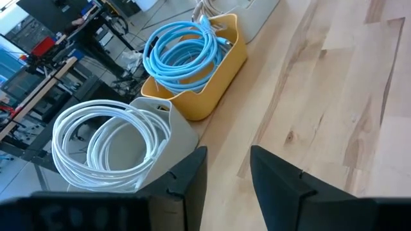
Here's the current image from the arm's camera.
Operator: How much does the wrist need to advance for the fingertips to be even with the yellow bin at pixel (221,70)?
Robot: 27.4 cm along the approach axis.
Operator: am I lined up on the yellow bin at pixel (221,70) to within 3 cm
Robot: Yes.
